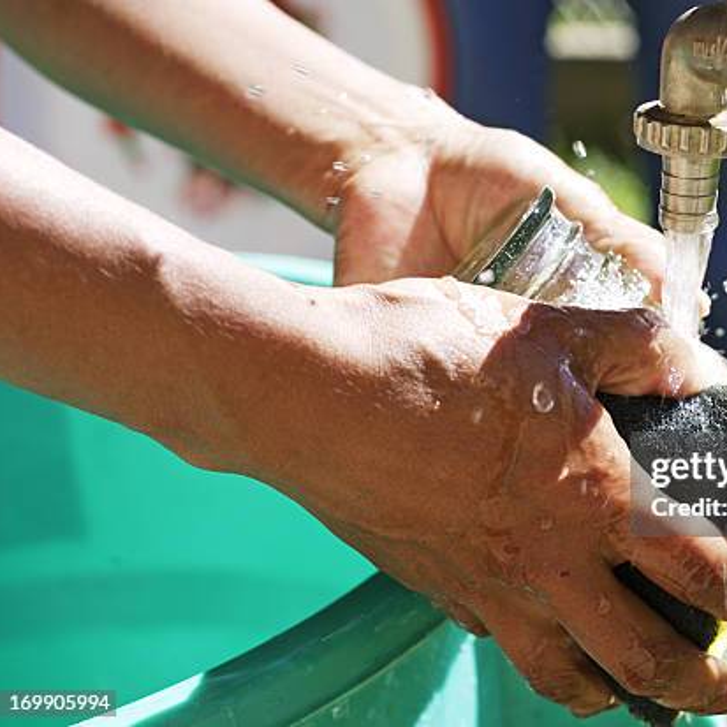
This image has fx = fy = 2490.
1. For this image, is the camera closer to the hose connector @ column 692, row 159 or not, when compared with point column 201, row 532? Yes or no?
yes
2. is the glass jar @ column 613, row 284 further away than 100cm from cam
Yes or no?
no
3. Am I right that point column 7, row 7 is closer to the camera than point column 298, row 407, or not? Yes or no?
no
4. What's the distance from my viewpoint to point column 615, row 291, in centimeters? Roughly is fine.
75
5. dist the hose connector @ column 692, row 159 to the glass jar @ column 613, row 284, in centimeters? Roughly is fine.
8
